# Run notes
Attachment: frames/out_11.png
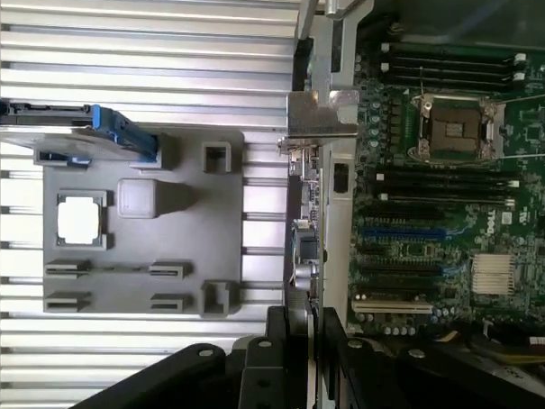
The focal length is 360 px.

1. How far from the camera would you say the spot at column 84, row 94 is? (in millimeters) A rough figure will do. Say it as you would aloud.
Three hundred ninety-five millimetres.
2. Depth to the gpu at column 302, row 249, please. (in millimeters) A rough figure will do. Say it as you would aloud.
One hundred forty-six millimetres.
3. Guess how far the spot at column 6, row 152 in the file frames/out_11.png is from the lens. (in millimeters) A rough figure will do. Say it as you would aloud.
Three hundred ninety-one millimetres.
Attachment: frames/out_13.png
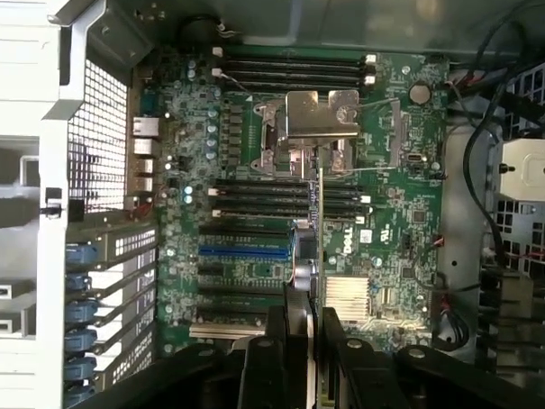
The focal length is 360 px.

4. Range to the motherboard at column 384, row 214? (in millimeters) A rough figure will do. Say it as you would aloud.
Three hundred fifty-four millimetres.
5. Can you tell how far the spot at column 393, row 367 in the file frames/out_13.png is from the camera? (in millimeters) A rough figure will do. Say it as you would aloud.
Ninety-five millimetres.
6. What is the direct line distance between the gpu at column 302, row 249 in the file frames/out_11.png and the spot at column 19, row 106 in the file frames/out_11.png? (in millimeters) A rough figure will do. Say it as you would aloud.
Two hundred twenty-five millimetres.
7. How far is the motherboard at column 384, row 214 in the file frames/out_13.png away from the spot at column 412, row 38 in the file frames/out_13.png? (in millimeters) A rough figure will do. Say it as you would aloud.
One hundred sixty-six millimetres.
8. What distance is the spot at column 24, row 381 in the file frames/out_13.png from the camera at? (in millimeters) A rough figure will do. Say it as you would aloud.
Three hundred eighty-five millimetres.
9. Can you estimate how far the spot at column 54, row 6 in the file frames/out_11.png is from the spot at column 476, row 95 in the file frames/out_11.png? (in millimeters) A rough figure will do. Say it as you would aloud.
Four hundred seventy-four millimetres.
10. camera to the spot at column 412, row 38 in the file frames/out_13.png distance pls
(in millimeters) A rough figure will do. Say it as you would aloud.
Three hundred twenty-one millimetres.
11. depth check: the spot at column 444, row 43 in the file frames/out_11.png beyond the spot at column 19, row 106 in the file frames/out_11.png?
Yes.
